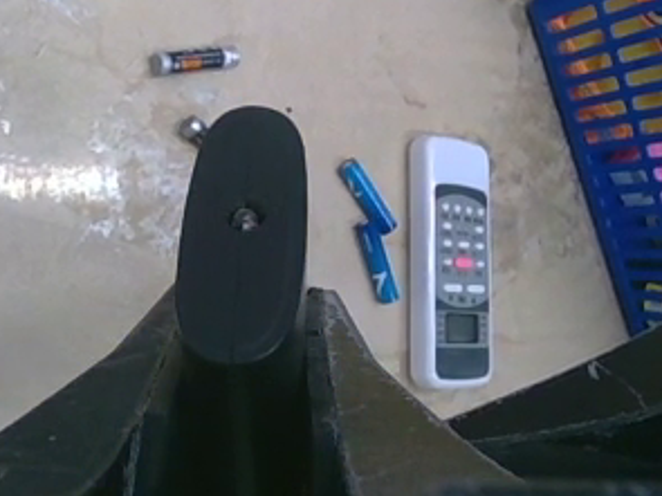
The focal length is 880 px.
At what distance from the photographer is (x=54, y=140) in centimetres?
34.0

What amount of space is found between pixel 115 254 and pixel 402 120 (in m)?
0.188

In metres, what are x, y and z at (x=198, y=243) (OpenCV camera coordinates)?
(-0.016, -0.001, 0.103)

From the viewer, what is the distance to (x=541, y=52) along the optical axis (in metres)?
0.564

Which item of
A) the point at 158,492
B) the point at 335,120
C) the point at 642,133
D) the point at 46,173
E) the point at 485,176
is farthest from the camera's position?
the point at 642,133

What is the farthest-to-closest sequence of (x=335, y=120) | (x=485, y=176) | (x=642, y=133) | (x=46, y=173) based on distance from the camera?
(x=642, y=133) > (x=485, y=176) > (x=335, y=120) > (x=46, y=173)

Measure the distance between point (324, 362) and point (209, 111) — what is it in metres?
0.295

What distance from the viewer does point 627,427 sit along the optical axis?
16.1 centimetres

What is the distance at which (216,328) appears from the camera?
97 millimetres

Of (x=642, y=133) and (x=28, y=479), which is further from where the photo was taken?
(x=642, y=133)

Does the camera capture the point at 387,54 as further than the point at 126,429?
Yes

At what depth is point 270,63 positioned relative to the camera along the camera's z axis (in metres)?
0.414

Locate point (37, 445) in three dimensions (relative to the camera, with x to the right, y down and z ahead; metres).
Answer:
(-0.027, 0.018, 0.081)

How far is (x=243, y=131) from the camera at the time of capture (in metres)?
0.111

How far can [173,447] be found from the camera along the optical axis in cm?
10.5

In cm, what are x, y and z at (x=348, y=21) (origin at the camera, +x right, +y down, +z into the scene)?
(0.9, -11.9, 45.1)

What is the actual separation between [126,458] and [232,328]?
0.068 feet

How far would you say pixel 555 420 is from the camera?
17.0 cm

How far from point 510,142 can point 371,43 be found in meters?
0.126

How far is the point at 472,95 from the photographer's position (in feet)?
1.692

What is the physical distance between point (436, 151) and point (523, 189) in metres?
0.099

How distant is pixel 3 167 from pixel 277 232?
0.253 m
